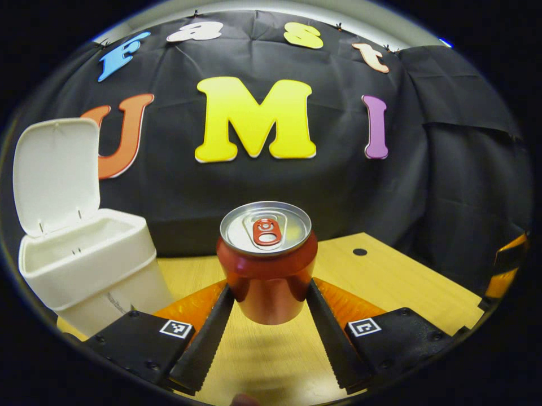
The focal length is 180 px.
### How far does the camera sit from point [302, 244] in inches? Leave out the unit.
3.6

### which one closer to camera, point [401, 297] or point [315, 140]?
point [401, 297]

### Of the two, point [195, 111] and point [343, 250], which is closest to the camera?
point [195, 111]

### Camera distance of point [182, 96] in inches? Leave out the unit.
16.3

